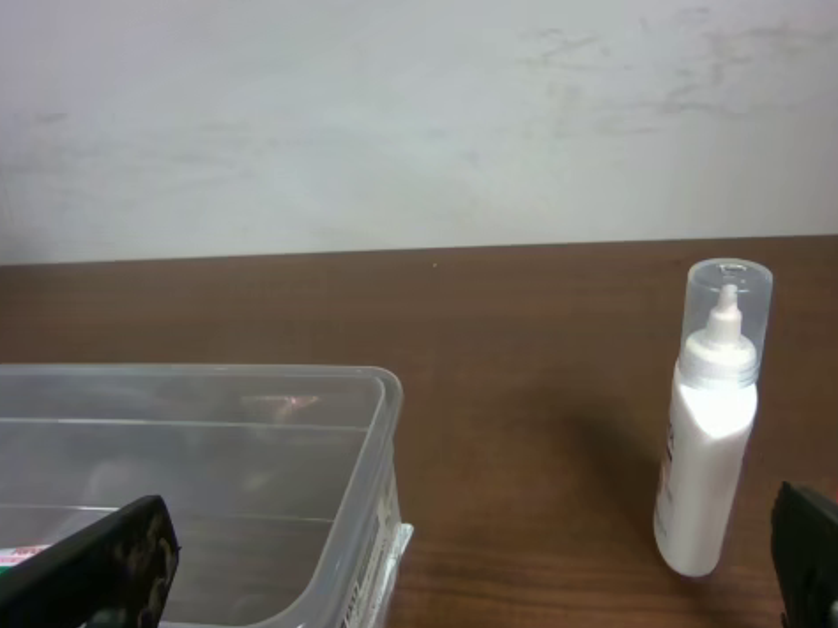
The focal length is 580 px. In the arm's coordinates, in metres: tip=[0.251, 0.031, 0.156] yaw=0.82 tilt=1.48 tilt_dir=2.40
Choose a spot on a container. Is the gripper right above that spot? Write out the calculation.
Container: at (32, 444)
Spot straight below the gripper: below the picture
Offset right in the picture ≈ -0.253 m
Offset up in the picture ≈ 0.180 m
Picture right, in the arm's axes = (cos(yaw), sin(yaw)) = (cos(0.82), sin(0.82)) = (0.682, 0.731)
Picture up, in the arm's axes = (-sin(yaw), cos(yaw)) = (-0.731, 0.682)
Move = offset right × picture right + offset up × picture up = -0.253 × (0.682, 0.731) + 0.180 × (-0.731, 0.682) = (-0.304, -0.062) m
Target = tip + move = (0.251, 0.031) + (-0.304, -0.062) = (-0.053, -0.031) m
Length of the move = √((-0.304)² + (-0.062)²) = 0.310 m
Lined up (within 0.02 m)? 0.310 ≥ 0.02, so no
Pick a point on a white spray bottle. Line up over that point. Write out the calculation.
White spray bottle: at (727, 391)
Spot straight below the gripper: below the picture
Offset right in the picture ≈ 0.101 m
Offset up in the picture ≈ 0.113 m
Picture right, in the arm's axes = (cos(yaw), sin(yaw)) = (cos(0.82), sin(0.82)) = (0.682, 0.731)
Picture up, in the arm's axes = (-sin(yaw), cos(yaw)) = (-0.731, 0.682)
Move = offset right × picture right + offset up × picture up = 0.101 × (0.682, 0.731) + 0.113 × (-0.731, 0.682) = (-0.014, 0.151) m
Target = tip + move = (0.251, 0.031) + (-0.014, 0.151) = (0.237, 0.182) m
Length of the move = √((-0.014)² + 0.151²) = 0.152 m
Already lined up (within 0.02 m)? 0.152 ≥ 0.02, so no
